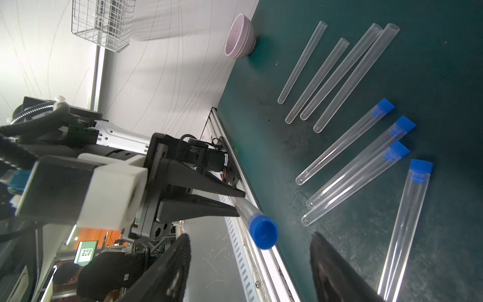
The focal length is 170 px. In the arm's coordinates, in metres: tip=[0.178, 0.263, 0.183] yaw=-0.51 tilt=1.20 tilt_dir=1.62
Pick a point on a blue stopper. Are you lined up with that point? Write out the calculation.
Blue stopper: at (385, 105)
Spot straight below the gripper: (269, 243)
Gap right in the picture ≈ 0.051 m
Gap up in the picture ≈ 0.135 m
Picture right, in the arm's axes = (cos(yaw), sin(yaw)) = (cos(-0.51), sin(-0.51)) = (0.873, -0.488)
Picture up, in the arm's axes = (-sin(yaw), cos(yaw)) = (0.488, 0.873)
Move = gap right × picture right + gap up × picture up = 0.051 × (0.873, -0.488) + 0.135 × (0.488, 0.873) = (0.110, 0.093) m
Target = tip + move = (0.178, 0.263) + (0.110, 0.093) = (0.288, 0.356) m
Distance to move = √(0.110² + 0.093²) = 0.144 m
Lined up (within 0.02 m)? 0.144 ≥ 0.02, so no
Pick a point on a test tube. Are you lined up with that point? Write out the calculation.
Test tube: at (421, 167)
Spot straight below the gripper: (269, 243)
Gap right in the picture ≈ 0.059 m
Gap up in the picture ≈ 0.060 m
Picture right, in the arm's axes = (cos(yaw), sin(yaw)) = (cos(-0.51), sin(-0.51)) = (0.873, -0.488)
Picture up, in the arm's axes = (-sin(yaw), cos(yaw)) = (0.488, 0.873)
Move = gap right × picture right + gap up × picture up = 0.059 × (0.873, -0.488) + 0.060 × (0.488, 0.873) = (0.081, 0.024) m
Target = tip + move = (0.178, 0.263) + (0.081, 0.024) = (0.259, 0.287) m
Distance to move = √(0.081² + 0.024²) = 0.084 m
Lined up (within 0.02 m)? 0.084 ≥ 0.02, so no
